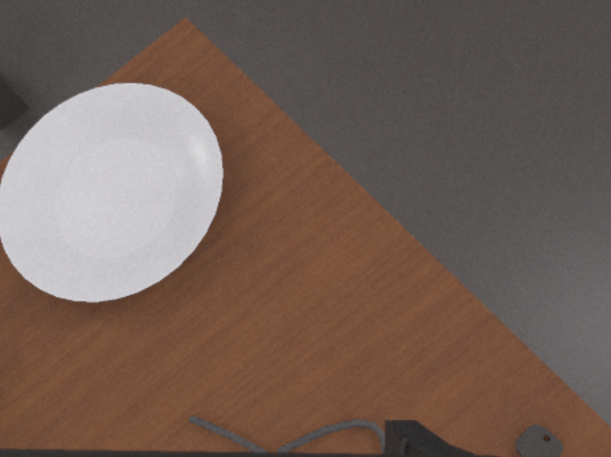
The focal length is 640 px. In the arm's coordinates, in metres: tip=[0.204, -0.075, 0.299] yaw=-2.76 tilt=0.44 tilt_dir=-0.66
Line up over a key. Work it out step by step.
Key: pixel (537, 447)
Spot straight below the gripper: below the image
Gap right in the image ≈ 0.145 m
Gap up in the image ≈ 0.014 m
Image right, in the arm's axes = (cos(yaw), sin(yaw)) = (cos(-2.76), sin(-2.76)) = (-0.928, -0.372)
Image up, in the arm's axes = (-sin(yaw), cos(yaw)) = (0.372, -0.928)
Move = gap right * image right + gap up * image up = 0.145 * (-0.928, -0.372) + 0.014 * (0.372, -0.928) = (-0.129, -0.067) m
Target = tip + move = (0.204, -0.075) + (-0.129, -0.067) = (0.075, -0.142) m
Distance to move = sqrt((-0.129)^2 + (-0.067)^2) = 0.145 m
Lined up before moving (within 0.02 m)? 0.145 >= 0.02, so no
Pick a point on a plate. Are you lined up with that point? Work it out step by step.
Plate: pixel (110, 192)
Spot straight below the gripper: below the image
Gap right in the image ≈ -0.148 m
Gap up in the image ≈ 0.214 m
Image right, in the arm's axes = (cos(yaw), sin(yaw)) = (cos(-2.76), sin(-2.76)) = (-0.928, -0.372)
Image up, in the arm's axes = (-sin(yaw), cos(yaw)) = (0.372, -0.928)
Move = gap right * image right + gap up * image up = -0.148 * (-0.928, -0.372) + 0.214 * (0.372, -0.928) = (0.217, -0.144) m
Target = tip + move = (0.204, -0.075) + (0.217, -0.144) = (0.421, -0.219) m
Distance to move = sqrt(0.217^2 + (-0.144)^2) = 0.260 m
Lined up (within 0.02 m)? 0.260 >= 0.02, so no
